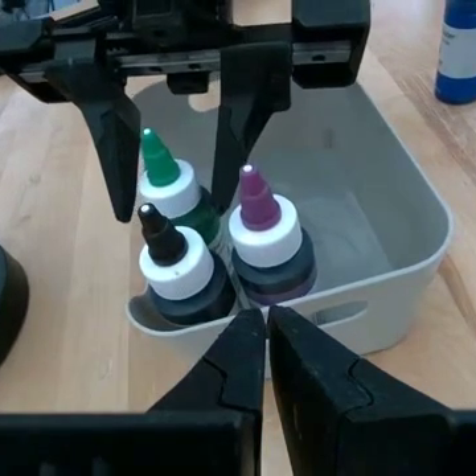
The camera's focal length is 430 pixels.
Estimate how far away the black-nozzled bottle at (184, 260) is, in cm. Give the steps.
Actual size ~ 2.6 cm
Opposite edges: (144, 277), (209, 250)
Size in the image = sqrt((209 - 144)**2 + (277 - 250)**2) = 70 px
Distance = focal length * actual size / size in the image = 430 * 2.6 / 70 = 16.0 cm
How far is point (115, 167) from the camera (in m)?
0.201
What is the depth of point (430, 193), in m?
0.174
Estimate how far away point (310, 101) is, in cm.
29.6
